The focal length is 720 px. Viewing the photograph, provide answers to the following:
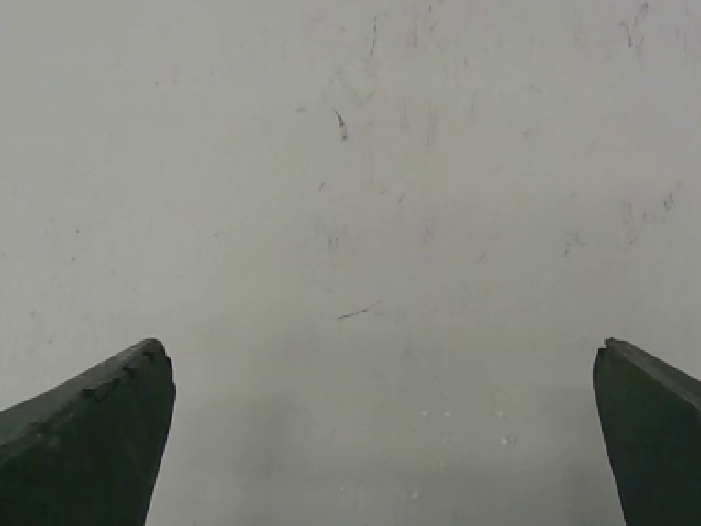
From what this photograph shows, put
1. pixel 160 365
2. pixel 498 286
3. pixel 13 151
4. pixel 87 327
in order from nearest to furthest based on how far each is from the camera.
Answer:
pixel 160 365
pixel 498 286
pixel 87 327
pixel 13 151

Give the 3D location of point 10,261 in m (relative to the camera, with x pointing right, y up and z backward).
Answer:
(-0.112, 0.001, -0.241)

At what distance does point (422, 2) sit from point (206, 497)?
18.3 centimetres

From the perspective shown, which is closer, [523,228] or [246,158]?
[523,228]

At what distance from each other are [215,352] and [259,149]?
0.07m

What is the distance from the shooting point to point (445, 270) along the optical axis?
20.7 centimetres

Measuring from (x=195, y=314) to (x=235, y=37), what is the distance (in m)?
0.11

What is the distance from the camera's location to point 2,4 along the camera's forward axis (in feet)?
1.00

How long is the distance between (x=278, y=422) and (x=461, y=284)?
64 millimetres

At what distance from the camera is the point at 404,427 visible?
188 mm

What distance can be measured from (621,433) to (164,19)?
0.23 metres

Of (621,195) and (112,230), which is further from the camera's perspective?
(112,230)

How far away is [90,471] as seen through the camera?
0.11 metres

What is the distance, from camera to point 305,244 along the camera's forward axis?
0.22m

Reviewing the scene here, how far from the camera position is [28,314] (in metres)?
0.23

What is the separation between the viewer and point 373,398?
0.634 feet

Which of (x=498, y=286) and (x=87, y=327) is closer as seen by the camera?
(x=498, y=286)

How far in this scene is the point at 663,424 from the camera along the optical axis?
11.1 cm

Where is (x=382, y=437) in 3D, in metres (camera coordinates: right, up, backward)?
(0.009, -0.046, -0.188)

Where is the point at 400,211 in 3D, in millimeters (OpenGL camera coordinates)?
(16, 16, -219)

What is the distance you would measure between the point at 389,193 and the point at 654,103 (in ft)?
0.29

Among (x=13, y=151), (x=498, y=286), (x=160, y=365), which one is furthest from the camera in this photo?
(x=13, y=151)

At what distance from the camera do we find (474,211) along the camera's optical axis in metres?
0.21
